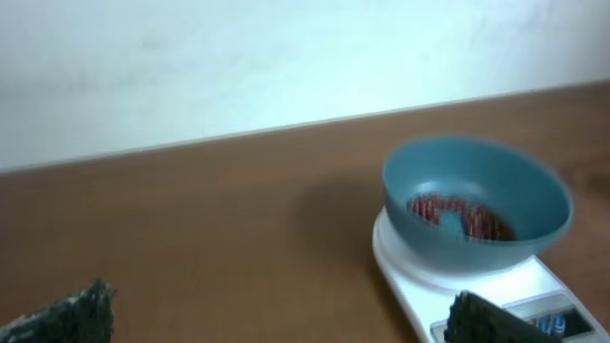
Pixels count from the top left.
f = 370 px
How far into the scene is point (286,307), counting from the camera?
0.362 m
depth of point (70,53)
0.498 m
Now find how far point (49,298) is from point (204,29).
0.400 m
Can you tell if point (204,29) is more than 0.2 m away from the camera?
yes
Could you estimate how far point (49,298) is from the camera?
0.366 m
